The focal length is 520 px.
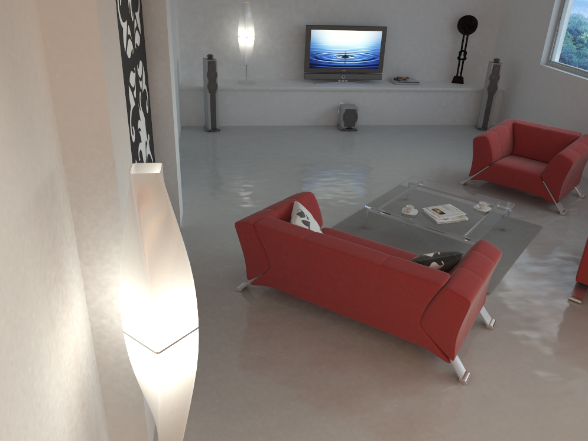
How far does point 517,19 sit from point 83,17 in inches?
333

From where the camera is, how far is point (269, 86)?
852 cm

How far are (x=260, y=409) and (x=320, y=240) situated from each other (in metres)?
1.18

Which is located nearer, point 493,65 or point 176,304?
point 176,304

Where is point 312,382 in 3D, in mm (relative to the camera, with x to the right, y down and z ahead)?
(124, 1065, 3442)

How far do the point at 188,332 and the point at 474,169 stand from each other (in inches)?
204

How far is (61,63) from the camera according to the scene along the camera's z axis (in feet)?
6.32

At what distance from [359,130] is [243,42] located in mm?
2344

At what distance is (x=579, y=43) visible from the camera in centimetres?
733

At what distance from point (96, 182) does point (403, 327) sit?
2.28m

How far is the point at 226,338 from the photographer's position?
150 inches

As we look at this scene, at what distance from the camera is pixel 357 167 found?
713 centimetres

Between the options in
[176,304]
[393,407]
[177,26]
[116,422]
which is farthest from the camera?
[177,26]

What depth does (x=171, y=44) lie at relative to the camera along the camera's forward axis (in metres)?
4.81

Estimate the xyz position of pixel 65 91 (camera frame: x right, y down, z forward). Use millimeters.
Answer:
(-860, -487, 1971)

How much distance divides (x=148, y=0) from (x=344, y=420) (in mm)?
3630

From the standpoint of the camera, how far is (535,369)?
3642mm

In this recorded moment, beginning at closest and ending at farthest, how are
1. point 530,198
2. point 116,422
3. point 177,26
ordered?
point 116,422
point 530,198
point 177,26

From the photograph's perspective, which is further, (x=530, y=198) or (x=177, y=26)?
(x=177, y=26)

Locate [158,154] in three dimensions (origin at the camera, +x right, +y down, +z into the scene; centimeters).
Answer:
(-130, -63, 499)

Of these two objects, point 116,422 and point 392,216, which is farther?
point 392,216

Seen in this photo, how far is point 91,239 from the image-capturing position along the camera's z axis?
7.39ft

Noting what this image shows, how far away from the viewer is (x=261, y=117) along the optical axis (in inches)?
344
